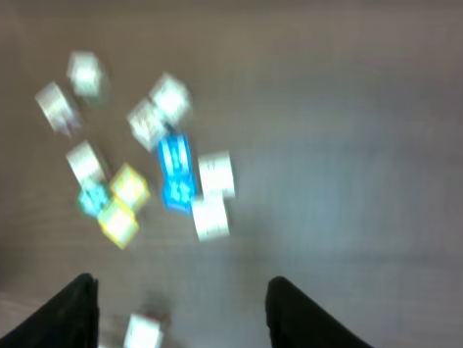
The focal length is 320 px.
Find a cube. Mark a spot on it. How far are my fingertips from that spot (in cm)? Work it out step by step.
Where the fingertips would meet: pixel (189, 292), depth ≈ 9.5 cm
Cube: pixel (215, 166), depth ≈ 31.4 cm
Ahead = object depth - fingertip depth = 31.4 - 9.5 = 21.9 cm
Right of the fingertips ≈ 2.6 cm
Down from the fingertips ≈ -4.4 cm
Straight-line distance = √(ahead² + right² + down²) = √(21.9² + 2.6² + (-4.4)²) = 22.5 cm
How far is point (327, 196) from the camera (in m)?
0.313
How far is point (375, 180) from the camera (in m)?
0.306
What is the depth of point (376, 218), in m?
0.299
